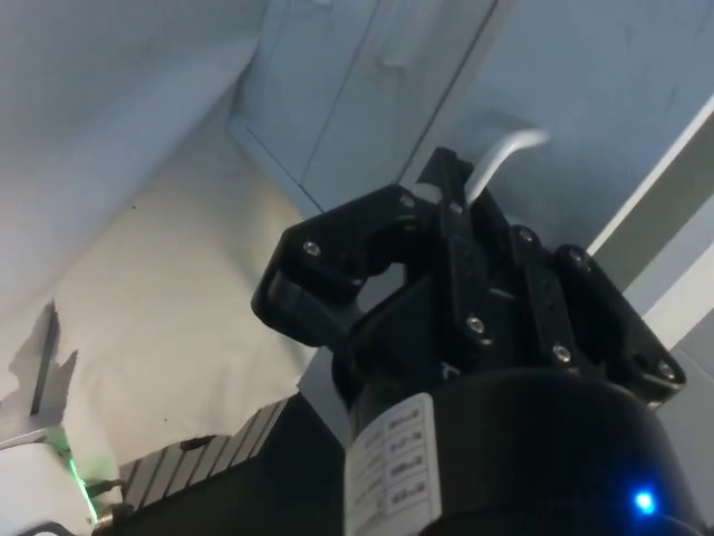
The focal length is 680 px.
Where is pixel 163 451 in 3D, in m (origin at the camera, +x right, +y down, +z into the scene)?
(-0.273, 0.239, 0.952)

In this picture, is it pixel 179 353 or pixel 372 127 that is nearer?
pixel 372 127

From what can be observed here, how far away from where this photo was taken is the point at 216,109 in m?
0.54

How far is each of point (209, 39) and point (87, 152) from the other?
0.12 m

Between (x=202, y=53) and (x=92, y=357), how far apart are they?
0.33 m

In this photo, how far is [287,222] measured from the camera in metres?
0.71

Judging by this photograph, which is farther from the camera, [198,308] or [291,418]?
[291,418]

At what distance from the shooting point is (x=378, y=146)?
45.5 centimetres

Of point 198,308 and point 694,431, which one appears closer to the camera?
point 198,308

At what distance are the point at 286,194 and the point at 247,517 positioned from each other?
0.77 meters

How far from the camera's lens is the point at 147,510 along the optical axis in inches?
41.70

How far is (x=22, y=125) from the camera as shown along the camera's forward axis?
1.484 ft

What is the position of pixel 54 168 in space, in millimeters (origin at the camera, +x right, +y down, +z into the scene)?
(-217, -80, 487)

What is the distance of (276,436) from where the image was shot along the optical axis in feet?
3.87

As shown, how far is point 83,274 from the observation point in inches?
23.05

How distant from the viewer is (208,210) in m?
0.63

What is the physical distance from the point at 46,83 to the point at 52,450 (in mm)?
425
